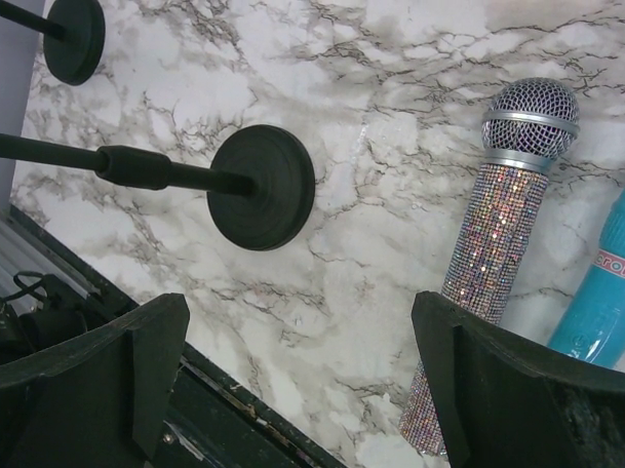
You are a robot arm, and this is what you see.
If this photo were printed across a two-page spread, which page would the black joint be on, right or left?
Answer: left
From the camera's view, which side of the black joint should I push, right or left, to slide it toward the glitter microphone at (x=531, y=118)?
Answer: left
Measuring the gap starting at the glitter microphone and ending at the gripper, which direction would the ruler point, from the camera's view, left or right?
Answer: left
